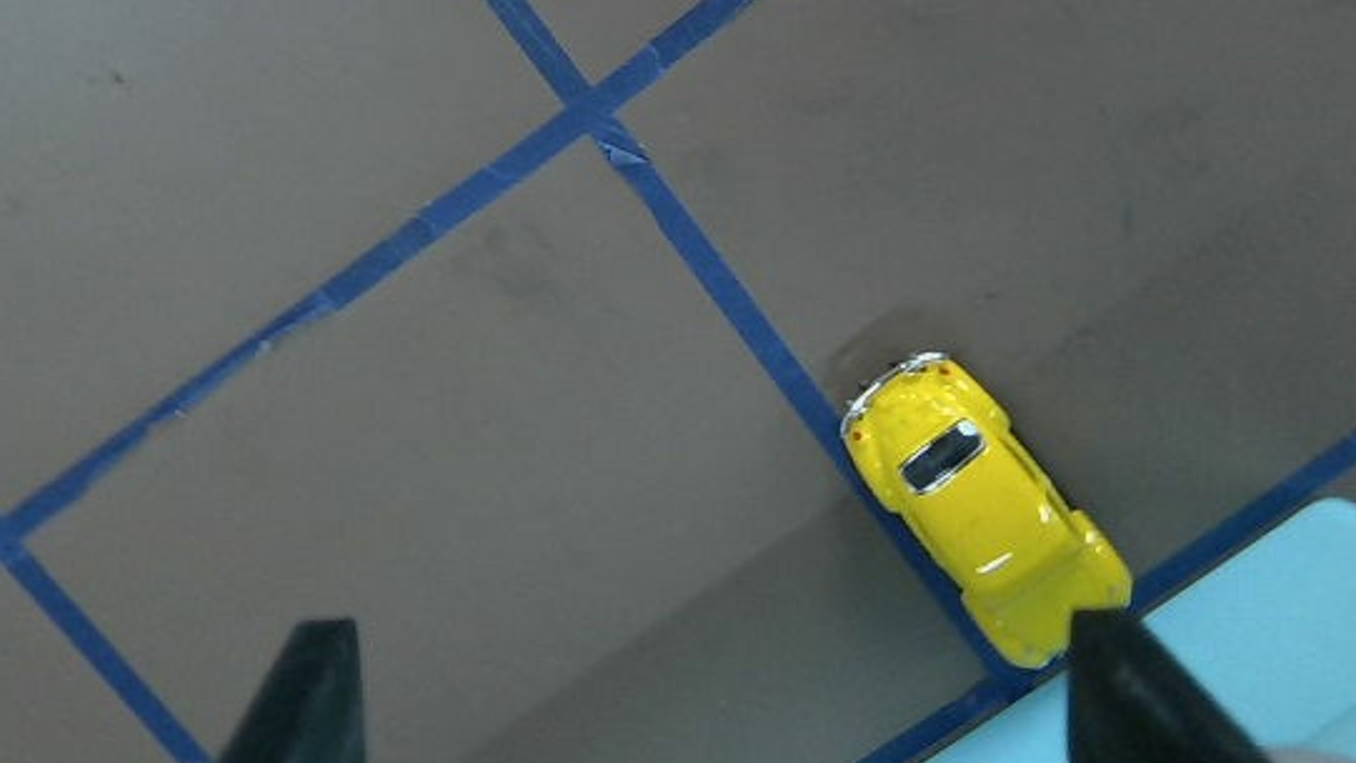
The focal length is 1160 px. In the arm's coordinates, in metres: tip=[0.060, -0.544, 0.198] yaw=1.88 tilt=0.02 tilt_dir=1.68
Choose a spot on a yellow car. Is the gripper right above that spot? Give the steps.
Yellow car: at (929, 444)
Going straight down, the gripper lands at: (648, 326)
Error right in the image: about 0.081 m
Error up in the image: about -0.031 m
Image right, in the arm's axes = (cos(yaw), sin(yaw)) = (cos(1.88), sin(1.88)) = (-0.304, 0.953)
Image up, in the arm's axes = (-sin(yaw), cos(yaw)) = (-0.953, -0.304)
Move = error right * image right + error up * image up = 0.081 * (-0.304, 0.953) + (-0.031) * (-0.953, -0.304) = (0.005, 0.087) m
Goal = tip + move = (0.060, -0.544) + (0.005, 0.087) = (0.065, -0.457) m
Distance to move = sqrt(0.005^2 + 0.087^2) = 0.087 m
Lined up (within 0.02 m)? 0.087 >= 0.02, so no
